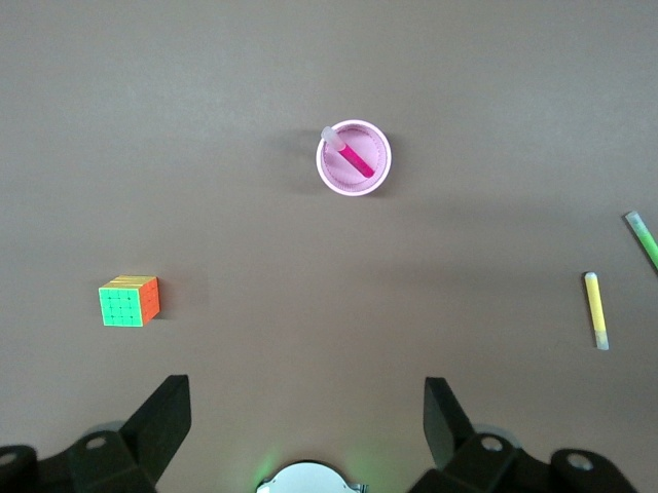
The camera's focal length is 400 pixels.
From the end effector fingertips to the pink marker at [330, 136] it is 35.4 cm.
